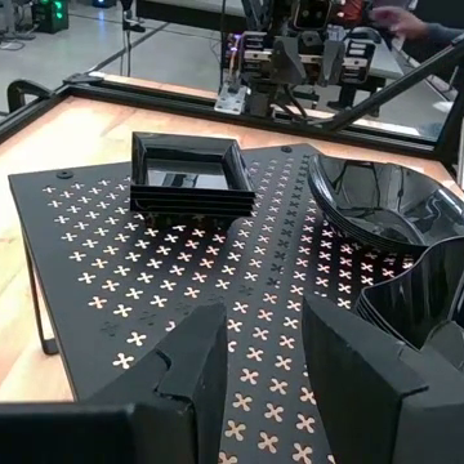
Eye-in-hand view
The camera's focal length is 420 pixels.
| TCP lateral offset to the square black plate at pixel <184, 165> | 3.2 centimetres left |
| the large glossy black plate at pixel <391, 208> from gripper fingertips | 16.7 centimetres |
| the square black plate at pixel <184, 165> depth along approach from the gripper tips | 14.9 centimetres |
